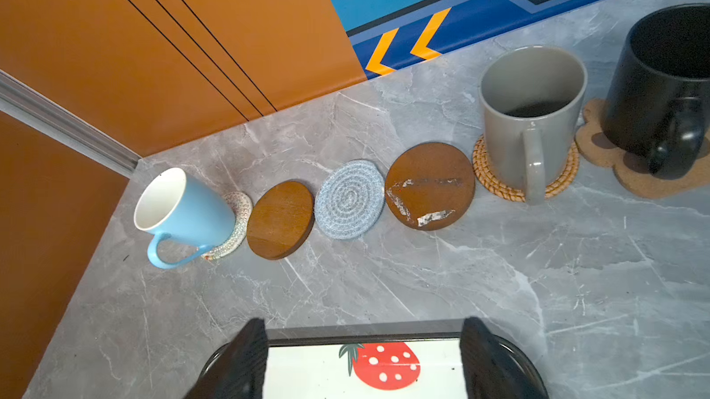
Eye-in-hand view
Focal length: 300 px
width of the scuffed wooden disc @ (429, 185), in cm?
Approximately 10.8 centimeters.
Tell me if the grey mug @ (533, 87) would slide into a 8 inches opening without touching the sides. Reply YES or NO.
YES
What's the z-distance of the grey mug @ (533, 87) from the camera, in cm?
28.5 centimeters, roughly.
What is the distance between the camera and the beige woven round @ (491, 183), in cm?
The beige woven round @ (491, 183) sits about 33.6 centimeters away.
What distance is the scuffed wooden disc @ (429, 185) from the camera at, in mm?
Maybe 358 millimeters.
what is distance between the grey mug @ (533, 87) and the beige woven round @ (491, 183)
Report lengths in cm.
About 10.5 centimeters apart.
